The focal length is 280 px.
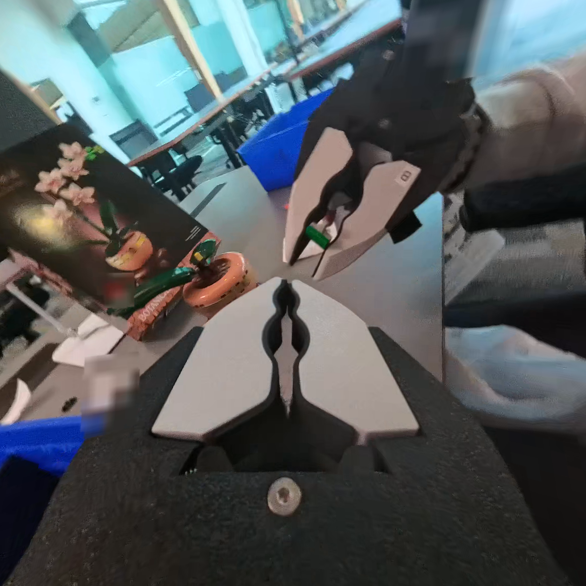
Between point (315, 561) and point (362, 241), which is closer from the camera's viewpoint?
point (315, 561)

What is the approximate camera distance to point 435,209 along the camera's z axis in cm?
34.3

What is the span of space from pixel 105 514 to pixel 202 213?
75.4 cm

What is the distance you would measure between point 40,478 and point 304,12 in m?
6.54

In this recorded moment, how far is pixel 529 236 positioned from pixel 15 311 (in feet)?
8.90

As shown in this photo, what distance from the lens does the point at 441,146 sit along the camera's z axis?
0.17 meters

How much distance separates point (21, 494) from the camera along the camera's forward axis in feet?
0.68

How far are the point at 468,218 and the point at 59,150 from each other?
552 millimetres

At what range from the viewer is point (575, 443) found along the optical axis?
24.5 centimetres

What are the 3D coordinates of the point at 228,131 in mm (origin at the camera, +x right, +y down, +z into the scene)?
(-751, -1870, 3320)

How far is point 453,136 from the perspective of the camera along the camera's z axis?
173mm

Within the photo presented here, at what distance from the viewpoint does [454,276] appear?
92.0cm

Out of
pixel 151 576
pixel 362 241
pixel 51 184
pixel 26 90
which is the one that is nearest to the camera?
pixel 151 576

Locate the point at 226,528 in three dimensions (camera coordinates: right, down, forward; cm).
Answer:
(-1.1, 3.8, 4.4)

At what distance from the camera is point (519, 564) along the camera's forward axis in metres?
0.04

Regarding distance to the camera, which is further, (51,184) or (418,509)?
(51,184)

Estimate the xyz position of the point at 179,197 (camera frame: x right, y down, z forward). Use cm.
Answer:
(-105.9, -88.9, 263.8)

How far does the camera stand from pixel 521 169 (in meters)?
0.26

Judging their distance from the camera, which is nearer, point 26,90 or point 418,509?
point 418,509

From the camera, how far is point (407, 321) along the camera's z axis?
0.25 meters

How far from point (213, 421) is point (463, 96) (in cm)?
21.4

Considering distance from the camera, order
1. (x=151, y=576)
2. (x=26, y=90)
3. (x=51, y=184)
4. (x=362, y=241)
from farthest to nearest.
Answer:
1. (x=26, y=90)
2. (x=51, y=184)
3. (x=362, y=241)
4. (x=151, y=576)

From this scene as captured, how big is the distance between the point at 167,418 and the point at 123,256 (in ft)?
1.21
